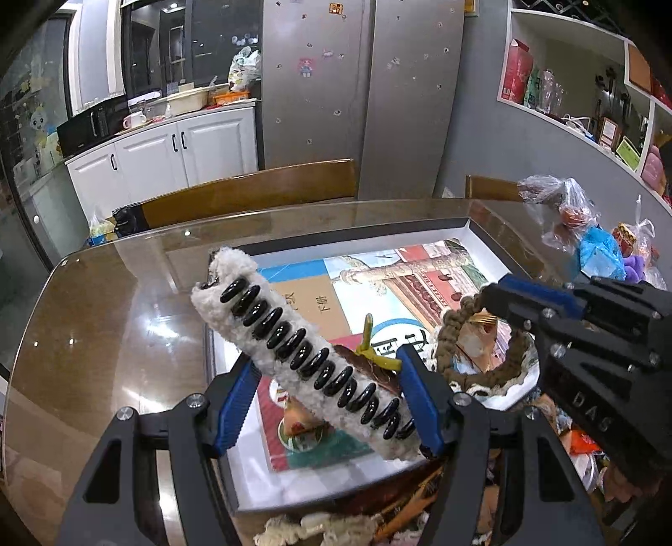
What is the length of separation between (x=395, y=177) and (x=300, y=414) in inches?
50.21

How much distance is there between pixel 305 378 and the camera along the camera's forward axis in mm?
94

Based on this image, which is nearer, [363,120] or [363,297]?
[363,297]

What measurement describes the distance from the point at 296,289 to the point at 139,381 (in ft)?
0.562

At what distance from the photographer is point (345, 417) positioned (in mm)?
92

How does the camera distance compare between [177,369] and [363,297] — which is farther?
[363,297]

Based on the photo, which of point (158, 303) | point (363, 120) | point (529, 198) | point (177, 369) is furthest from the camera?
point (363, 120)

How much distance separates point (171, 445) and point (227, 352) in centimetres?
14.8

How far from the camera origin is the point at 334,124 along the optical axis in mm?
955

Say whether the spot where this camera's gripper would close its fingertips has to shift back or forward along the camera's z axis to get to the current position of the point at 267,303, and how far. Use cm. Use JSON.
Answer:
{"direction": "back", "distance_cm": 3.5}

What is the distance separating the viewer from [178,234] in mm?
313

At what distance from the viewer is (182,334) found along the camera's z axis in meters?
0.207

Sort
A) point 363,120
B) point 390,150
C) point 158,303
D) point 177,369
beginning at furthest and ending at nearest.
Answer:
point 390,150, point 363,120, point 158,303, point 177,369

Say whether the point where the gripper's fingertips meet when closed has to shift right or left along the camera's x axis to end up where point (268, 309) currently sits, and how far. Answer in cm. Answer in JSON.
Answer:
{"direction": "left", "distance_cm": 2.3}

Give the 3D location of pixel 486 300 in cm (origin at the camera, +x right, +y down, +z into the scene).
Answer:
(9.2, 1.1, 13.1)

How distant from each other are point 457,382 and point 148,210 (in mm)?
489

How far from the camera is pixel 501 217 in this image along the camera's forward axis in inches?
15.82

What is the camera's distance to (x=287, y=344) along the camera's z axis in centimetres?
9.4

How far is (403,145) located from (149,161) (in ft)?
4.614

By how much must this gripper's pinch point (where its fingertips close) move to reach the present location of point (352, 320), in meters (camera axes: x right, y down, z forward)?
(0.019, -0.002, 0.085)

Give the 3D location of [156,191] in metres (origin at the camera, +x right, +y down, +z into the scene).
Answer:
(-1.062, -0.553, 1.260)

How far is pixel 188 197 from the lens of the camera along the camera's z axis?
388mm

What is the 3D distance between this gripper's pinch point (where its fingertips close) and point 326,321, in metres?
0.084

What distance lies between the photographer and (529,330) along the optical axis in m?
0.092

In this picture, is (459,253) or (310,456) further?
(459,253)

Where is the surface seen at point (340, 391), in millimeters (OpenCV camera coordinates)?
(4, 43, 95)

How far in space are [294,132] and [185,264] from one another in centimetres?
90.5
